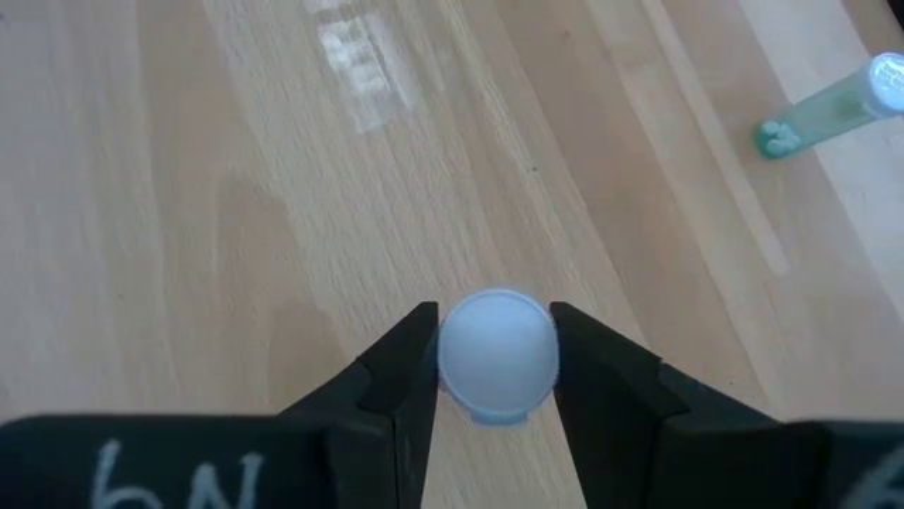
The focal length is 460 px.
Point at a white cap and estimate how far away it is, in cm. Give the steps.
Position in the image: (497, 354)
Opposite edges: (498, 289), (498, 424)
Apparent size = 424 − 289 = 135 px
Physical size ≈ 2.8 cm
Distance from the camera = focal length × physical size / apparent size = 460 × 2.8 / 135 = 9.5 cm
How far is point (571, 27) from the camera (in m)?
0.243
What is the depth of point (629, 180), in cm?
23.1
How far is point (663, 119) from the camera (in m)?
0.241
